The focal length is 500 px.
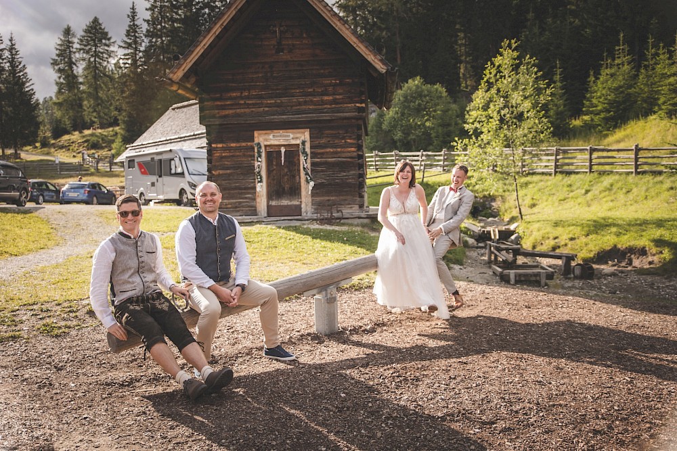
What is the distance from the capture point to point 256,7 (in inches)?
584

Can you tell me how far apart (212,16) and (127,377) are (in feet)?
211

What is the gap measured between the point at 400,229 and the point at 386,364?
7.25ft

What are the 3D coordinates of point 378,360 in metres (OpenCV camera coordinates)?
(0.43, 1.44, 5.29)

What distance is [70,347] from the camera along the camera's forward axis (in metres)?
5.88

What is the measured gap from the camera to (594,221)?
653 inches

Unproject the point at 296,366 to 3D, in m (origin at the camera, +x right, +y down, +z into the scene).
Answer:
(-0.44, 1.47, 5.16)

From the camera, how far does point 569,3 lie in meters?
48.3

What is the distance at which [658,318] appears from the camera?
7352mm

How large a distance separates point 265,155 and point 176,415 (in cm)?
1243

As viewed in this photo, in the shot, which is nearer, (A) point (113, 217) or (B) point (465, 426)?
(B) point (465, 426)

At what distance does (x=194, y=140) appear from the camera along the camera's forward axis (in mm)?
29234

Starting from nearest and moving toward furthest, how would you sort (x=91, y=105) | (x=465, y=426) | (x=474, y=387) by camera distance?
1. (x=465, y=426)
2. (x=474, y=387)
3. (x=91, y=105)

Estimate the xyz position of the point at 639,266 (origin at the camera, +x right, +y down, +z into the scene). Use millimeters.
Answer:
(7994, 1079, 13242)

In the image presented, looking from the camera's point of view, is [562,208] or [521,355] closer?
[521,355]

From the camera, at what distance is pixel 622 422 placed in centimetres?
392

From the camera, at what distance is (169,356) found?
4.30m

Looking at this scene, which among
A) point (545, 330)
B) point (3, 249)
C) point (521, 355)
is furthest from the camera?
point (3, 249)

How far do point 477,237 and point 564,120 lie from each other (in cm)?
2315

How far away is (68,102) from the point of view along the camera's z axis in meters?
72.6

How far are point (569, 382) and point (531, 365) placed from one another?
0.47 metres

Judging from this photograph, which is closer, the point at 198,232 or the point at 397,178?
the point at 198,232

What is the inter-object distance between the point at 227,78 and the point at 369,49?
4527 mm
